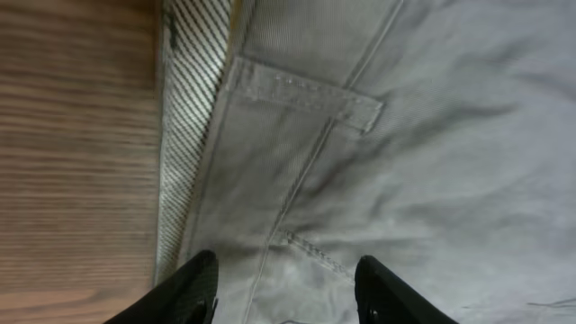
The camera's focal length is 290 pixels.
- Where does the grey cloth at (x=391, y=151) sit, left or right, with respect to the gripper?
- My answer: right.
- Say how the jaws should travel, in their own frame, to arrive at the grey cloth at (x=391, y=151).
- Go 4.2 centimetres to the right, 2.5 centimetres up and 3.7 centimetres forward.
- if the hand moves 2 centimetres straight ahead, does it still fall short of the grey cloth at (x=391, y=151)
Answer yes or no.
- yes
